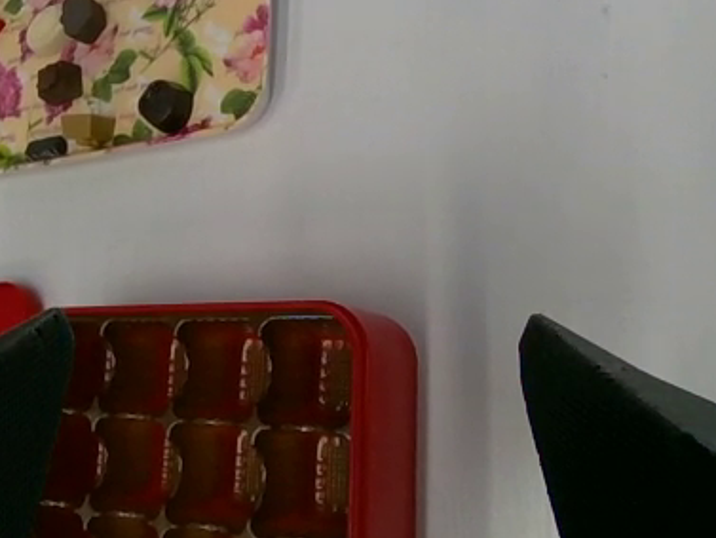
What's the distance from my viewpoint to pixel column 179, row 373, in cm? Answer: 32 cm.
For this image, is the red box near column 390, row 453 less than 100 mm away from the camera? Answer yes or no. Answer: No.
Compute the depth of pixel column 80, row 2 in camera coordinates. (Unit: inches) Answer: 17 in.
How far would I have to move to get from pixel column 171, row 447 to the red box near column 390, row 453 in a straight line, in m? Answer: 0.10 m.
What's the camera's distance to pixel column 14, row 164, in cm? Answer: 44 cm.
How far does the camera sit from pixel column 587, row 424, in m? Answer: 0.12 m.
